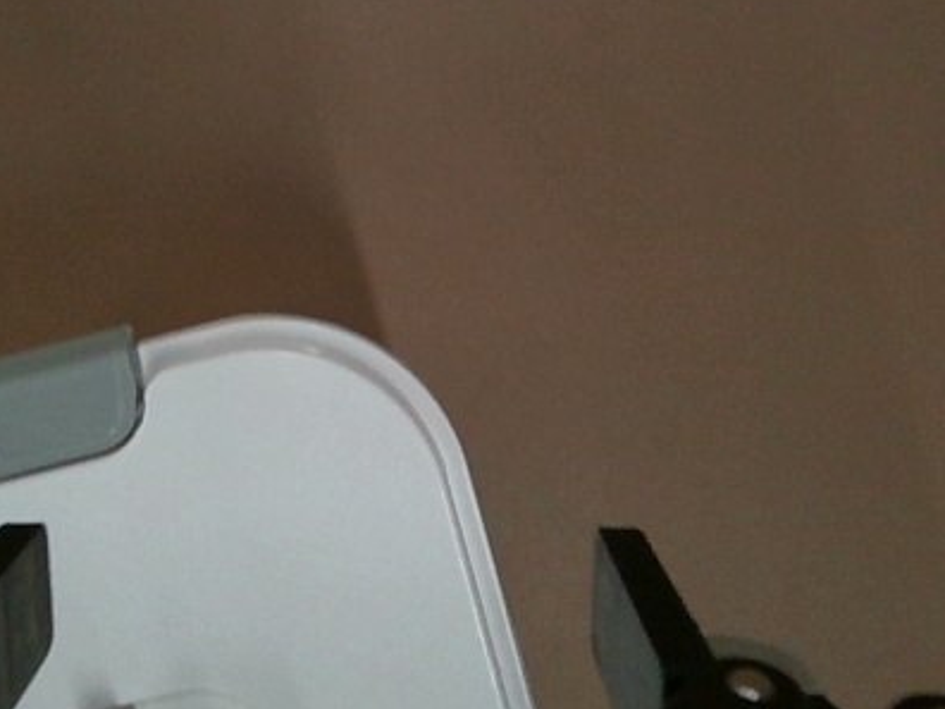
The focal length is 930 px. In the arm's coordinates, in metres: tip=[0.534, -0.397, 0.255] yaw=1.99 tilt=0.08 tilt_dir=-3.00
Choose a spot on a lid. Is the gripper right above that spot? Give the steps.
Lid: pixel (273, 569)
Where the gripper would land: (337, 437)
Gap right in the image ≈ -0.020 m
Gap up in the image ≈ -0.039 m
Image right, in the arm's axes = (cos(yaw), sin(yaw)) = (cos(1.99), sin(1.99)) = (-0.407, 0.913)
Image up, in the arm's axes = (-sin(yaw), cos(yaw)) = (-0.913, -0.407)
Move = gap right × image right + gap up × image up = -0.020 × (-0.407, 0.913) + (-0.039) × (-0.913, -0.407) = (0.044, -0.002) m
Target = tip + move = (0.534, -0.397) + (0.044, -0.002) = (0.578, -0.399) m
Length of the move = √(0.044² + (-0.002)²) = 0.044 m
Lined up (within 0.02 m)? 0.044 ≥ 0.02, so no
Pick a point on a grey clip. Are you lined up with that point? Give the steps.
Grey clip: pixel (51, 407)
Where the gripper would land: (337, 437)
Gap right in the image ≈ -0.082 m
Gap up in the image ≈ 0.011 m
Image right, in the arm's axes = (cos(yaw), sin(yaw)) = (cos(1.99), sin(1.99)) = (-0.407, 0.913)
Image up, in the arm's axes = (-sin(yaw), cos(yaw)) = (-0.913, -0.407)
Move = gap right × image right + gap up × image up = -0.082 × (-0.407, 0.913) + 0.011 × (-0.913, -0.407) = (0.023, -0.079) m
Target = tip + move = (0.534, -0.397) + (0.023, -0.079) = (0.557, -0.476) m
Length of the move = √(0.023² + (-0.079)²) = 0.082 m
Lined up (within 0.02 m)? 0.082 ≥ 0.02, so no
